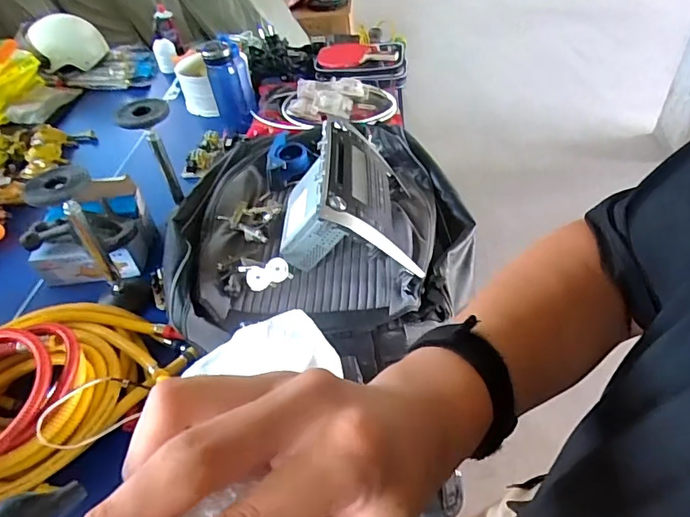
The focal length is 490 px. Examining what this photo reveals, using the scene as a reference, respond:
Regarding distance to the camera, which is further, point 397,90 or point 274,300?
point 397,90

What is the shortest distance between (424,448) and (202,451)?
0.325 feet

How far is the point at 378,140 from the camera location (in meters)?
1.129

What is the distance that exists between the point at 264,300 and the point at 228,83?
696mm

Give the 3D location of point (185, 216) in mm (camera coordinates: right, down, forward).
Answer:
(-314, -83, 972)

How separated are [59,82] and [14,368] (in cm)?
125.1

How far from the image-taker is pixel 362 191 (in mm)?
807

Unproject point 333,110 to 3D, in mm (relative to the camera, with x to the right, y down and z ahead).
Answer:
(-31, -396, 1302)

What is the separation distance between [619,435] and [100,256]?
838mm

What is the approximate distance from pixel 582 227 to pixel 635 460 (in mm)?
157

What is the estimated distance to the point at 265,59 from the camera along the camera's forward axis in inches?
58.55

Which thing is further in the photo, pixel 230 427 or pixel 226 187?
pixel 226 187

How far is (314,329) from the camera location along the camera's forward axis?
764 millimetres

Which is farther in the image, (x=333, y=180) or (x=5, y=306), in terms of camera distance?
(x=5, y=306)

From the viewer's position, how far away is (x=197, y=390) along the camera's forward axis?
176mm

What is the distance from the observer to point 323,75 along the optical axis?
1.469m

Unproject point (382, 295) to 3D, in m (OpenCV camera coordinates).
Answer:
(0.065, 0.063, 0.834)

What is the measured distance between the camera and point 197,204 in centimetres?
101.6

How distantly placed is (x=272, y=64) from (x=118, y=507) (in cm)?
154.7

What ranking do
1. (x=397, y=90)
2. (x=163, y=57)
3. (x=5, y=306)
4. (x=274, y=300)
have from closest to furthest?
1. (x=274, y=300)
2. (x=5, y=306)
3. (x=397, y=90)
4. (x=163, y=57)

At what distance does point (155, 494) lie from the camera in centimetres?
14.2

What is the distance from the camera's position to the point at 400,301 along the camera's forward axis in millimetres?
805

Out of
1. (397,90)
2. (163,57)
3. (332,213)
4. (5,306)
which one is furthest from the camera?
(163,57)
